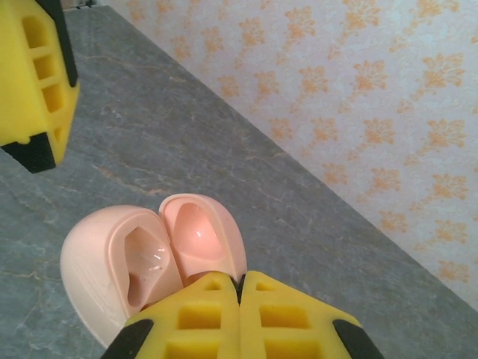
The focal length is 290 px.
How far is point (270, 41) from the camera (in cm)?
52.0
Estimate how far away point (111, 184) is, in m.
0.435
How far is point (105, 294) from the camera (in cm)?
7.2
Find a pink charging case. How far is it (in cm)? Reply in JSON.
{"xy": [128, 256], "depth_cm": 8.0}
